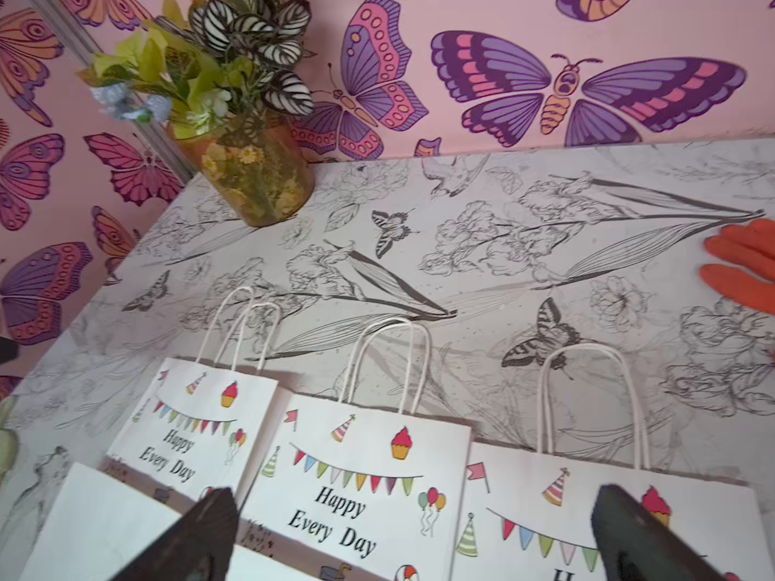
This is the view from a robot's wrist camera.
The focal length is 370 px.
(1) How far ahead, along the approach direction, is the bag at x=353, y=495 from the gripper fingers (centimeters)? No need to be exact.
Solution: ~17 cm
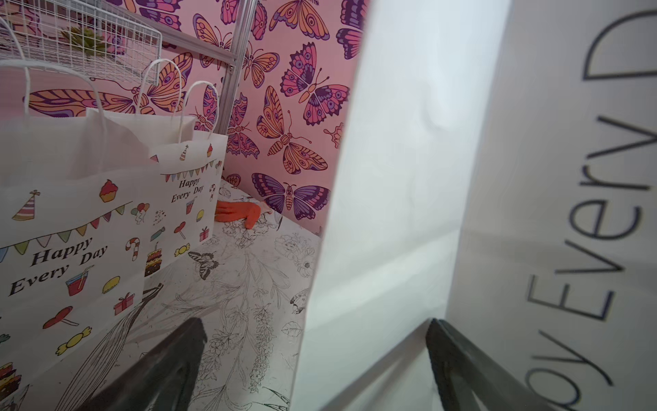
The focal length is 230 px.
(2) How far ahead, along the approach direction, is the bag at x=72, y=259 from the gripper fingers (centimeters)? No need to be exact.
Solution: ~15 cm
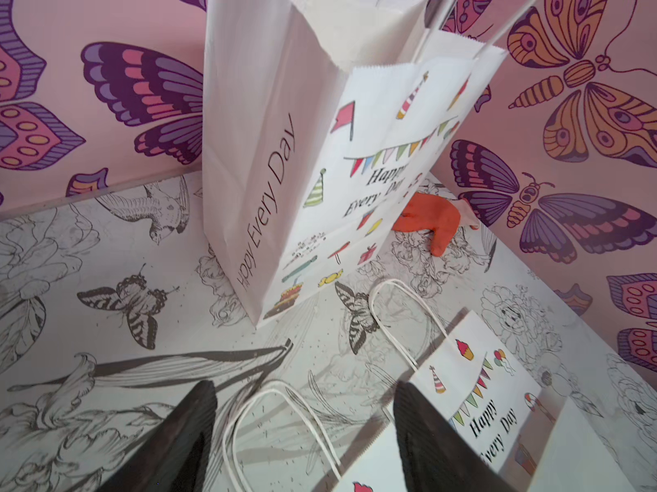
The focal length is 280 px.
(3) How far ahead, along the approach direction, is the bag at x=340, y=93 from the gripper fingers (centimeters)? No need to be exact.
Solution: ~7 cm
